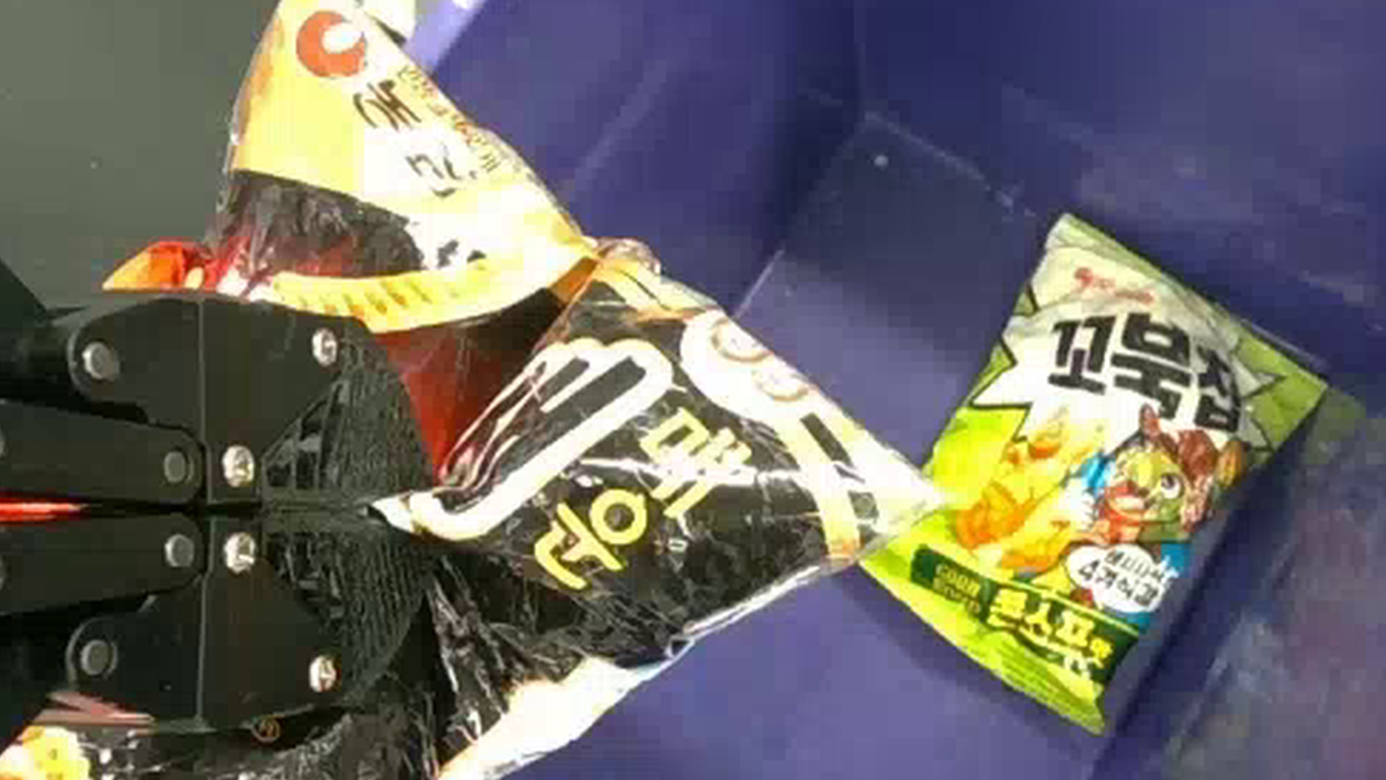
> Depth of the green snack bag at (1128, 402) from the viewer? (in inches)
It's roughly 13.8 inches from the lens.
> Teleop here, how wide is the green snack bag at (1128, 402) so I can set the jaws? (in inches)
3.4 inches
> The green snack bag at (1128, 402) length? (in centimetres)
close to 13.7 centimetres
